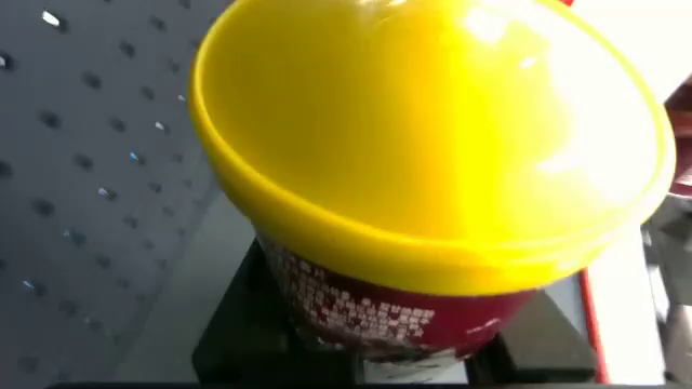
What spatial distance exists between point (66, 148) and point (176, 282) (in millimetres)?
115

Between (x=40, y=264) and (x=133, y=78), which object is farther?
(x=133, y=78)

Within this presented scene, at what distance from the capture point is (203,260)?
0.824ft

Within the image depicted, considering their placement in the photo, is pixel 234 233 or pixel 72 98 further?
pixel 234 233

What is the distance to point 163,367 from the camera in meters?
0.209

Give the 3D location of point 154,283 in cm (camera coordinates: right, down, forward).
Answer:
(-12.5, 5.3, 23.1)

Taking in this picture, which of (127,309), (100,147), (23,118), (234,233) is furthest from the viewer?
(234,233)

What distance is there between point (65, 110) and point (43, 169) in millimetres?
27

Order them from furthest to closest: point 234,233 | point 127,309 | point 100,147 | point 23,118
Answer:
point 234,233 > point 127,309 > point 100,147 > point 23,118

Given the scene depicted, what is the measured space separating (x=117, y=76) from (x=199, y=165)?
0.099 meters

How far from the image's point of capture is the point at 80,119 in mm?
162

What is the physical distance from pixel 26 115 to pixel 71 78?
2.6 centimetres

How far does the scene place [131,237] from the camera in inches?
8.21

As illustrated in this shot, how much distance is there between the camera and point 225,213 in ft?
0.908

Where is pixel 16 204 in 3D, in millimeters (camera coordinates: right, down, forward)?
(-131, 1, 141)

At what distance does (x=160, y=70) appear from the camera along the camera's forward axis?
0.682 feet

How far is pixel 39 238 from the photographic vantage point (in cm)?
15.4

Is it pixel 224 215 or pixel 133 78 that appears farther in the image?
pixel 224 215

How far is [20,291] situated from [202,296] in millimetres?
99

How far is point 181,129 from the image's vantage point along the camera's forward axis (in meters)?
0.239

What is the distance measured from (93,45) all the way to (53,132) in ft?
0.145

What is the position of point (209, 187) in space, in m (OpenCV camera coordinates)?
(-0.110, -0.012, 0.288)

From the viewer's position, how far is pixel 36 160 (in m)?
0.145
